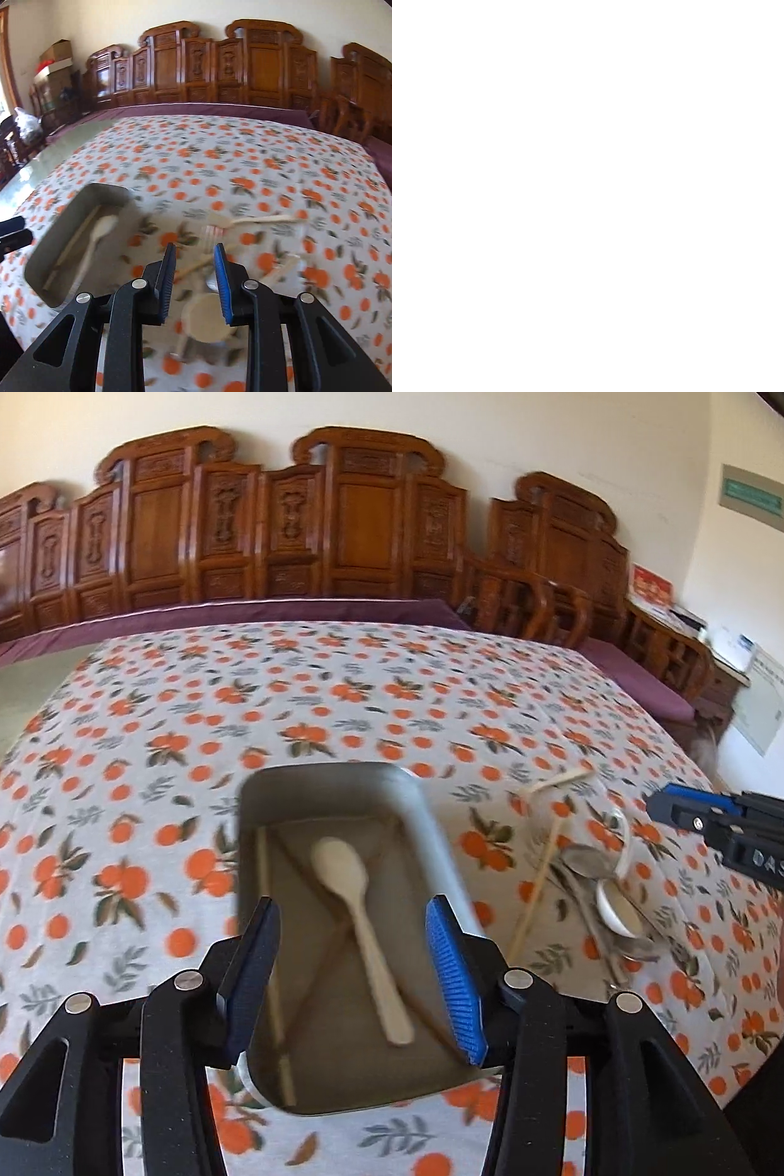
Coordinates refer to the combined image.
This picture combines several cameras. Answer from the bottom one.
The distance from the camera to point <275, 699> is 16.6 inches.
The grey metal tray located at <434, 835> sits 9.3 inches from the camera.
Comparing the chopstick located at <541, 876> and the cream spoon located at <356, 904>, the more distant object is the chopstick.
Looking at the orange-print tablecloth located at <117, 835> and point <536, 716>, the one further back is point <536, 716>.
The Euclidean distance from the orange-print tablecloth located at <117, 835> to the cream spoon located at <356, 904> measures 7.8 inches.
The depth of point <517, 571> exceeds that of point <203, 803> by 22.5 inches.
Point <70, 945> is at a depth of 6.8 inches.
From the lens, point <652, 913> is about 10.7 inches away.
